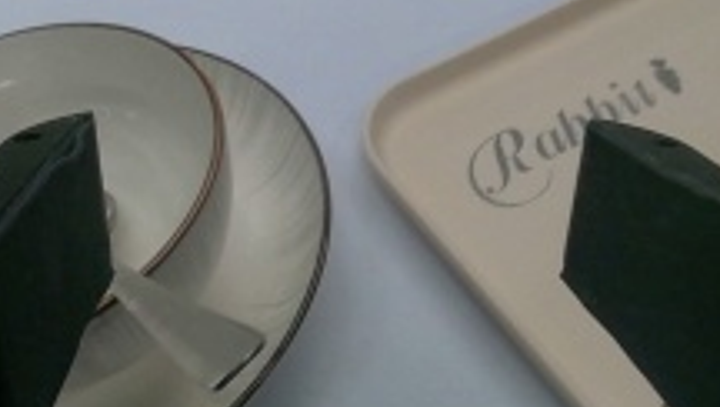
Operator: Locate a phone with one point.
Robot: Not in this picture.
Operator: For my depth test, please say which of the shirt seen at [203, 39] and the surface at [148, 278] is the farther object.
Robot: Not in view.
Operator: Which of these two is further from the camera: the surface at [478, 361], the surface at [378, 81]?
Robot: surface at [378, 81]
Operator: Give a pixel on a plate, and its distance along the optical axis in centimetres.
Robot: [275, 198], 25.0 centimeters
